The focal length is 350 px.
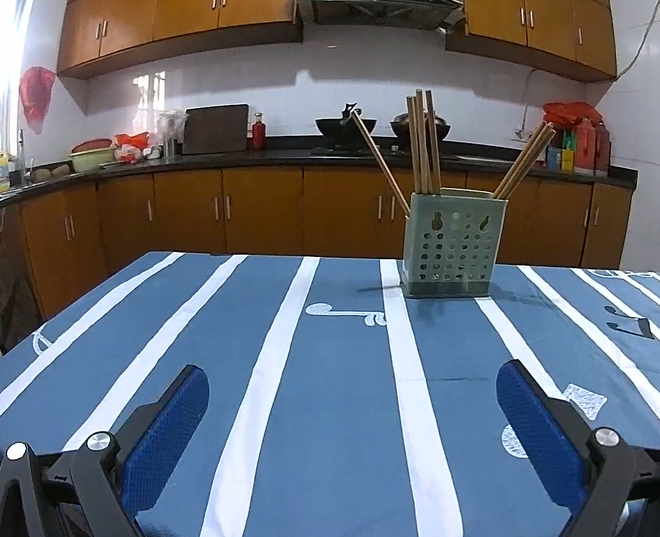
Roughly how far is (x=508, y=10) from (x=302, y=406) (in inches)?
85.16

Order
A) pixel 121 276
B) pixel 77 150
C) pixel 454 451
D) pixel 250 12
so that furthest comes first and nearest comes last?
pixel 77 150 → pixel 250 12 → pixel 121 276 → pixel 454 451

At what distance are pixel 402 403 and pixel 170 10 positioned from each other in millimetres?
2158

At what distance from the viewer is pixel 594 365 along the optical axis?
0.964ft

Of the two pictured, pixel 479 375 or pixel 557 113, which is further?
pixel 557 113

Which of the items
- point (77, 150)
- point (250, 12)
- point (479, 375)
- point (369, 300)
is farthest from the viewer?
point (77, 150)

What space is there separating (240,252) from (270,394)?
4.760 ft

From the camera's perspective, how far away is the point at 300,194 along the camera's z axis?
5.159 feet

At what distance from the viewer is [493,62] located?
5.918ft

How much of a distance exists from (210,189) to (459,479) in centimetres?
160.4

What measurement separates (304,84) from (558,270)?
1.848m

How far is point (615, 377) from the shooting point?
0.269 metres

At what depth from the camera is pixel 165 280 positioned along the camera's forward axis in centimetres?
51.4

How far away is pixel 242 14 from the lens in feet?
4.698

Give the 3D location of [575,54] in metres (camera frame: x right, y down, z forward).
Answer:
(1.467, -1.307, 1.411)

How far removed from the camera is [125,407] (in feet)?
0.821

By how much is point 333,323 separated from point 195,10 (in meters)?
1.937

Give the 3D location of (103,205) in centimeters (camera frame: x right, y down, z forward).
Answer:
(-124.0, -33.4, 158.6)

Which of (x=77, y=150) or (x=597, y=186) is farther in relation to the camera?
(x=77, y=150)

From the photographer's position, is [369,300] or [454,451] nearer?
[454,451]

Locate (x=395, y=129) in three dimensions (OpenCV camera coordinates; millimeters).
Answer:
(344, -742, 1735)

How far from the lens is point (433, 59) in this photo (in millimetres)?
1827

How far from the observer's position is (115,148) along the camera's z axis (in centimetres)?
187.4
